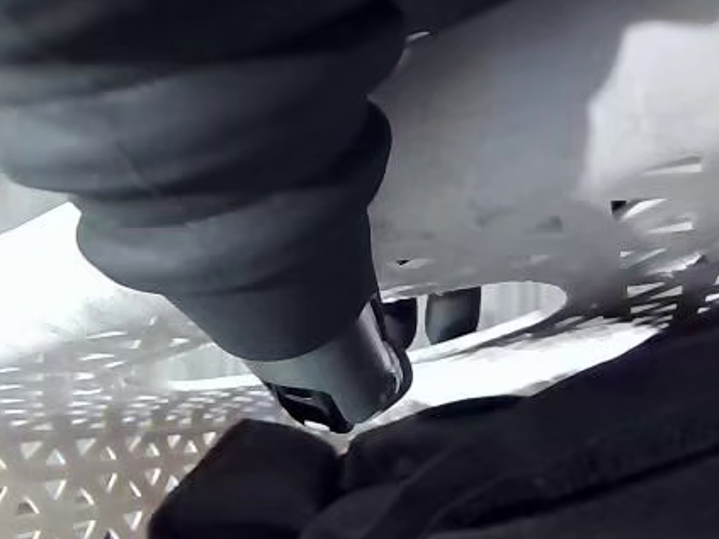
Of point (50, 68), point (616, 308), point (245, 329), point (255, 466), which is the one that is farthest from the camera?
point (255, 466)

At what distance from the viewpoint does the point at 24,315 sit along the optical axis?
0.309ft

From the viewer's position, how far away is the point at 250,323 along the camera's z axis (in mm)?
66

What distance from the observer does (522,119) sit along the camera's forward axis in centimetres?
6.4

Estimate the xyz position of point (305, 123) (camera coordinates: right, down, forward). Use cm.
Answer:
(-0.5, -1.3, 4.8)

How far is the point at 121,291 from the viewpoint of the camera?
0.282ft

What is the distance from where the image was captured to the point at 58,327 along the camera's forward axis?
96mm

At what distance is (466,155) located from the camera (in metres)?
0.07

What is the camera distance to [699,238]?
91 millimetres

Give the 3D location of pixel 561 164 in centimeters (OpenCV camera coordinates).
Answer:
(2.7, -1.4, 6.9)

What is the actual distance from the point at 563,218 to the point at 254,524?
134 mm

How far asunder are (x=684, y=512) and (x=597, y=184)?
0.06 metres

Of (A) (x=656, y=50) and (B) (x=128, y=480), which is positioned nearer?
(A) (x=656, y=50)

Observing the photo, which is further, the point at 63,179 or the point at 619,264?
the point at 619,264

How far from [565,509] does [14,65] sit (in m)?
0.10

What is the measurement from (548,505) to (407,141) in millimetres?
77

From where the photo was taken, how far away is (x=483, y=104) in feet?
0.21

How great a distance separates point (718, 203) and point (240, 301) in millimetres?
74

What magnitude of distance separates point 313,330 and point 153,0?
41 mm

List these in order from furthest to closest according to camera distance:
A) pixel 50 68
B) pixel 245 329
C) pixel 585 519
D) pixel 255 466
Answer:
pixel 255 466 > pixel 585 519 > pixel 245 329 > pixel 50 68

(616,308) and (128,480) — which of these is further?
(128,480)

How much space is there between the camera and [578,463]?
0.327ft

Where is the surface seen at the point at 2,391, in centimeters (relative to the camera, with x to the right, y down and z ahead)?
(-10.1, 3.5, 14.9)
